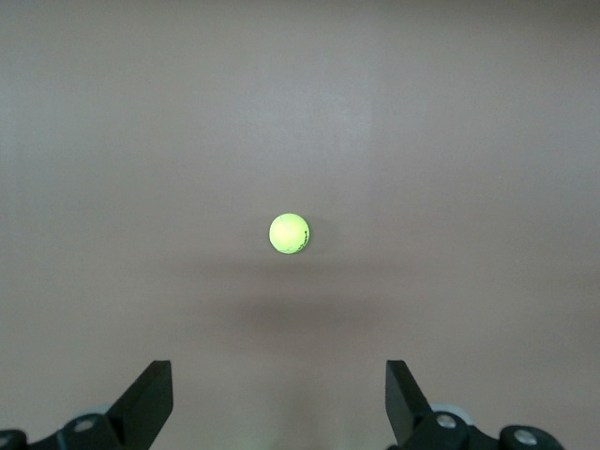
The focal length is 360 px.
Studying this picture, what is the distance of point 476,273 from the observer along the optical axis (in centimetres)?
63.2

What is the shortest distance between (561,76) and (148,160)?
2.275ft

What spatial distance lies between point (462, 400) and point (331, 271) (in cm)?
34.1

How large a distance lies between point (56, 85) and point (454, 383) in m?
0.862

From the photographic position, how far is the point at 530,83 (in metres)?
0.585

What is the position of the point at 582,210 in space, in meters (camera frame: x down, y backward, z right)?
(-0.032, -0.612, 0.476)

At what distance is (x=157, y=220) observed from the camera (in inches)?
24.82

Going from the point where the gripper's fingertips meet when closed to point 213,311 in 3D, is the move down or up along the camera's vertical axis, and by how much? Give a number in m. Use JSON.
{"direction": "down", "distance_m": 0.086}

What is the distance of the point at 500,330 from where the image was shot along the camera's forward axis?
64.3 centimetres

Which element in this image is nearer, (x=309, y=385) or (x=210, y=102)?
(x=210, y=102)

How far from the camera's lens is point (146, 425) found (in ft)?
0.426

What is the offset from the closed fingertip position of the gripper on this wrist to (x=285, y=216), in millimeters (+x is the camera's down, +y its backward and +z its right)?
(-83, -427, -18)

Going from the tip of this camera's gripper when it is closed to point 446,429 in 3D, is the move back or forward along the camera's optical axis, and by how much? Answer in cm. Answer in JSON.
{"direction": "back", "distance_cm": 6.3}

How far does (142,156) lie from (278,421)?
537mm

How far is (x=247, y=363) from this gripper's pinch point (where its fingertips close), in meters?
0.539

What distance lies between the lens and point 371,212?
0.622 meters

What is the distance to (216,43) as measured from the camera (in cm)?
58.4

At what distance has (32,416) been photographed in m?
0.683

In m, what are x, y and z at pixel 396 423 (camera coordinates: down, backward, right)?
(0.071, -0.131, 0.034)

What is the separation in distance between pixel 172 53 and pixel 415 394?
0.630 metres

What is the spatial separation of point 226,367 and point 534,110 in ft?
2.268

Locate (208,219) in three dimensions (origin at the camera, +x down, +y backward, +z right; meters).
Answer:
(-0.016, -0.629, -0.163)

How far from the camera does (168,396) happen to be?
0.498 feet

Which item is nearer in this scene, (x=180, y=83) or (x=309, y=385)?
(x=180, y=83)
